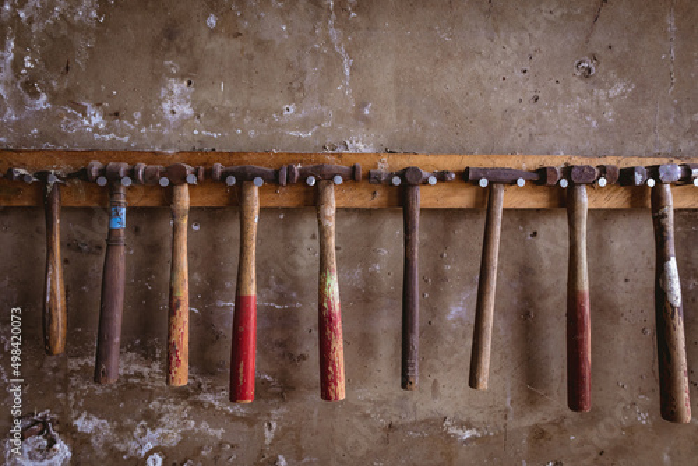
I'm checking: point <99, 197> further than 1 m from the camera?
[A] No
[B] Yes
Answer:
A
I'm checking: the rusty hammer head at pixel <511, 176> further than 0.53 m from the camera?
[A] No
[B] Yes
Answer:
B
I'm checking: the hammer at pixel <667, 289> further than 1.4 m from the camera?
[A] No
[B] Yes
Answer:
A
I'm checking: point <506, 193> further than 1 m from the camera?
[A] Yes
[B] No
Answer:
B
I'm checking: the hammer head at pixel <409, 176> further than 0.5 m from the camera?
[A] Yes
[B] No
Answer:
A
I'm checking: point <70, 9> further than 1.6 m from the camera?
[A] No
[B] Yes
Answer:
A
